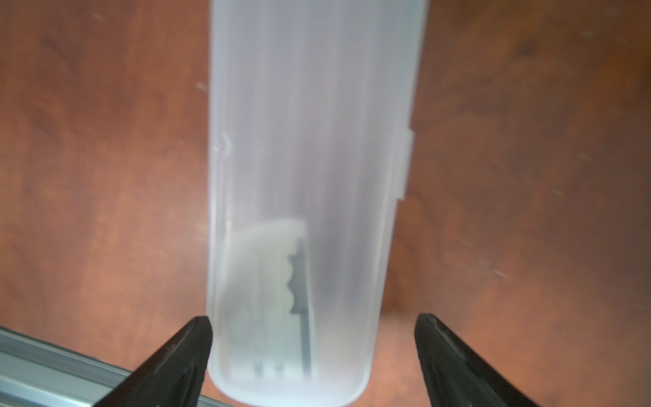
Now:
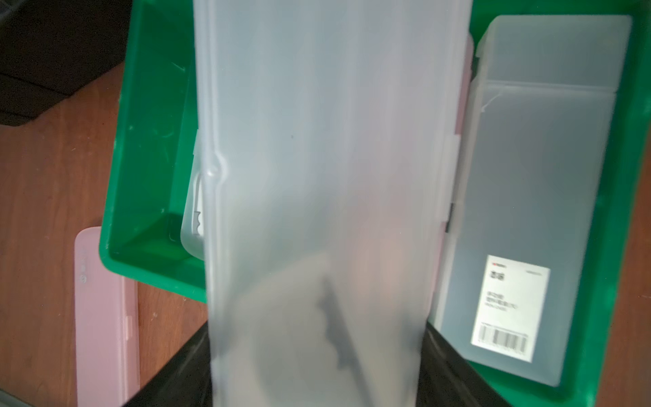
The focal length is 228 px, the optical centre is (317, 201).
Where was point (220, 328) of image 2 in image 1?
moved
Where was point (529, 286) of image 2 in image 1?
out of view
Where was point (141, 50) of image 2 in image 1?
out of view
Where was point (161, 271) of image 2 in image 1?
out of view
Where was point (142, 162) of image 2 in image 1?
out of view
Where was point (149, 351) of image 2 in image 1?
out of view
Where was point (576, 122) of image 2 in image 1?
out of view
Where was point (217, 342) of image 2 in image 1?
moved
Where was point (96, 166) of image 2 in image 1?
out of view
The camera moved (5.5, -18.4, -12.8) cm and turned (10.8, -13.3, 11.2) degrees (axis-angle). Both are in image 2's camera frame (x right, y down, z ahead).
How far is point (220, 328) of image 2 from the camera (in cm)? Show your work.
Match in image 1: it moved, so can't triangulate
Depth ≈ 7.3 cm
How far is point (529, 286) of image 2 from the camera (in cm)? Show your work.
Match in image 1: out of view, so can't triangulate
Depth ≈ 14.2 cm
